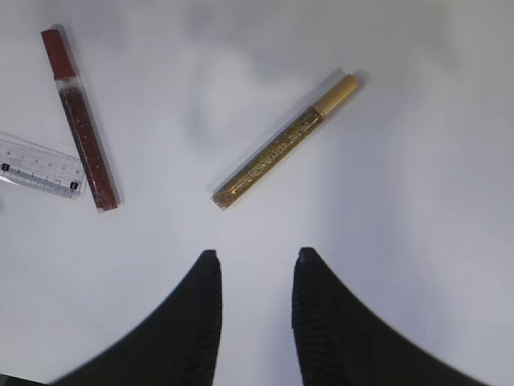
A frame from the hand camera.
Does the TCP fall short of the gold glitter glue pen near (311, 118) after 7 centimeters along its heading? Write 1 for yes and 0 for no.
1
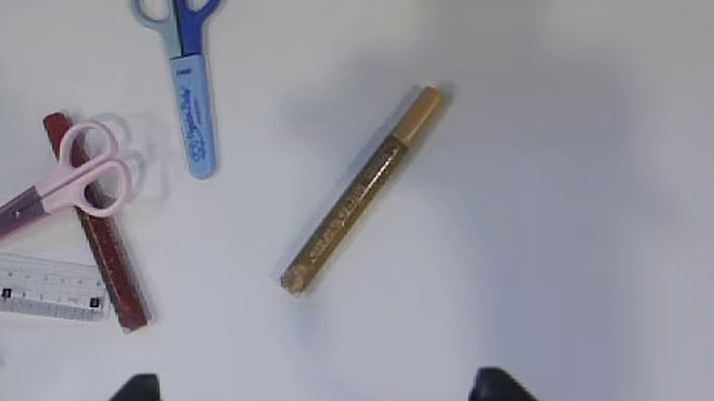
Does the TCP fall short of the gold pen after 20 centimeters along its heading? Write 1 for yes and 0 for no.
1
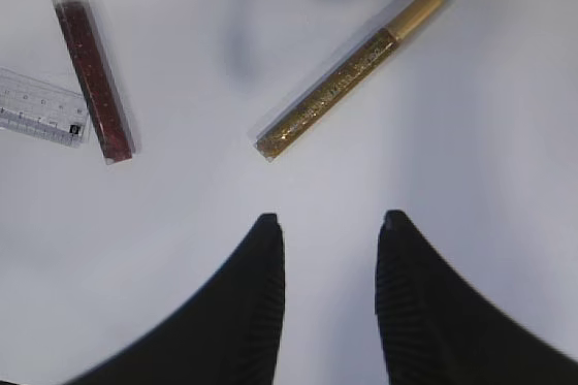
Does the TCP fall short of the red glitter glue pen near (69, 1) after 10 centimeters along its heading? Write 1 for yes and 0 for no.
1
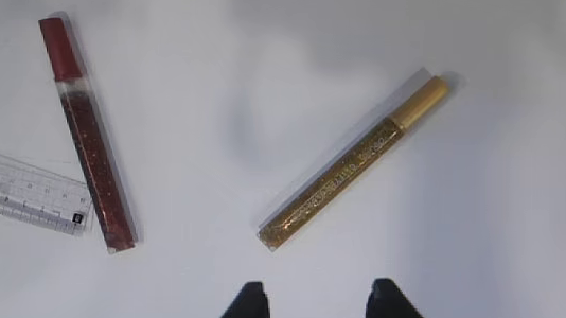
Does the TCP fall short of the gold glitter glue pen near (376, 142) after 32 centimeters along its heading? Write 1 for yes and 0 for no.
0
